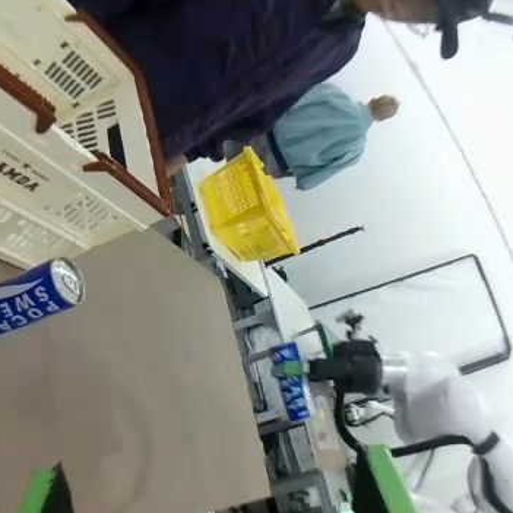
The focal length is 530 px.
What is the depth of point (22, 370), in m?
0.604
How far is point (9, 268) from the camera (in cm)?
63.8
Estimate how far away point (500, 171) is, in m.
4.055
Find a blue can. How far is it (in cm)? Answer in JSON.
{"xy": [46, 290], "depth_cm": 48.8}
